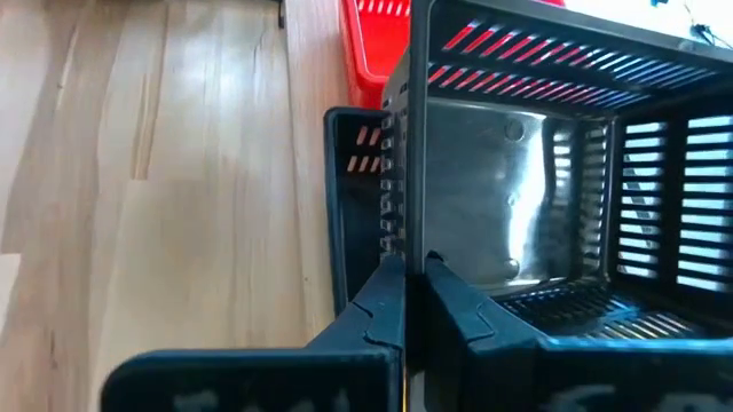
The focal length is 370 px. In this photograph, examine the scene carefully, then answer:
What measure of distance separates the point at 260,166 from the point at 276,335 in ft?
0.39

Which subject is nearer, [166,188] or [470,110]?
[470,110]

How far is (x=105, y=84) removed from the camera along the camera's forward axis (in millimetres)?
257

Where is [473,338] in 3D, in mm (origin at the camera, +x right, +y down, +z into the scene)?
(16, 22, 61)

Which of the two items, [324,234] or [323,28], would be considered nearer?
[324,234]

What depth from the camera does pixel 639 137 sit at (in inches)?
8.93

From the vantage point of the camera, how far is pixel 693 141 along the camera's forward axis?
0.676ft

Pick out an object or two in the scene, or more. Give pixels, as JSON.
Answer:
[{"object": "black mesh basket", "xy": [538, 172]}]

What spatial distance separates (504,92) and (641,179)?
11.0 cm

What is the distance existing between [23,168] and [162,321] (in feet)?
0.41

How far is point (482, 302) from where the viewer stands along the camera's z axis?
0.247ft

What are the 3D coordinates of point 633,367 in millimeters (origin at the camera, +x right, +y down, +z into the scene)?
(25, 15, 35)

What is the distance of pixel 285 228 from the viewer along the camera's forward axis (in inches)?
10.19

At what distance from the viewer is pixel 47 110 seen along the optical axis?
239 mm

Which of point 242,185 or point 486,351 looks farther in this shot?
point 242,185

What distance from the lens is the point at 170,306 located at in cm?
22.1

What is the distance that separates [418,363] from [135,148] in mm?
244

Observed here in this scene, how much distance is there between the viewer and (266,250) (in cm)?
25.0
